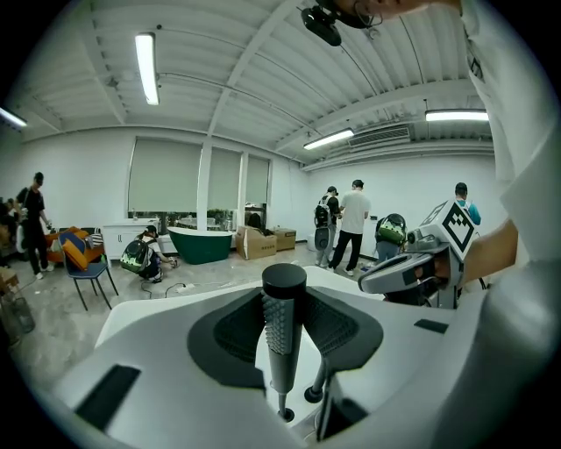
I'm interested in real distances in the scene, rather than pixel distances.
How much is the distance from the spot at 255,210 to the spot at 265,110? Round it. ~241cm
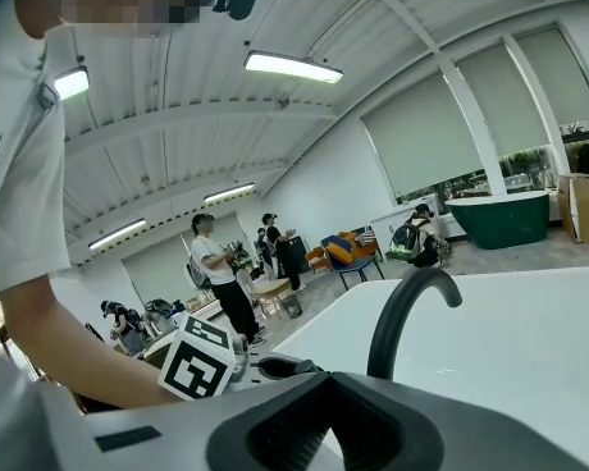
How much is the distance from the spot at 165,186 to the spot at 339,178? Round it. ~323cm
